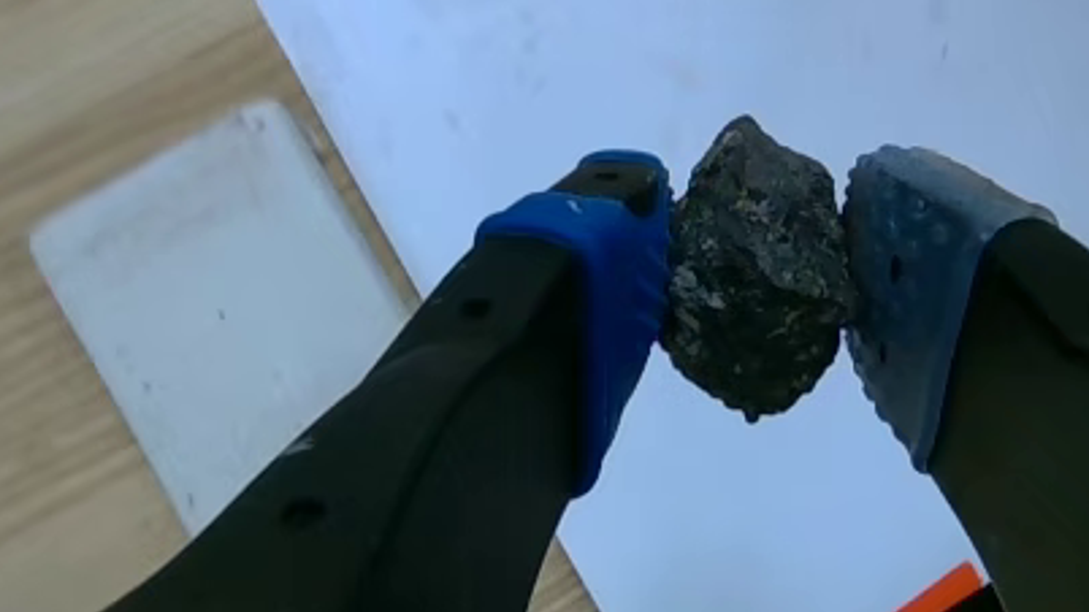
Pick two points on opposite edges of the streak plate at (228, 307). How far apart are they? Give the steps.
Real size: about 6.0 cm
Edge pixels: (107, 383), (362, 239)
Size in the image = sqrt((362 - 107)^2 + (383 - 239)^2) = 293 px
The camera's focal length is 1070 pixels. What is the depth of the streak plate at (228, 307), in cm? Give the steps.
Distance from the camera = focal length * real size / size in the image = 1070 * 6.0 / 293 = 21.9 cm
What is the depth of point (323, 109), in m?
0.245
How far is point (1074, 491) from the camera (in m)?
0.097
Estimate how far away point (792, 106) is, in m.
0.253
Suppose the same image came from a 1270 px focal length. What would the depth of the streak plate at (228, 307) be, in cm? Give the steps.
Distance from the camera = focal length * real size / size in the image = 1270 * 6.0 / 293 = 26.0 cm
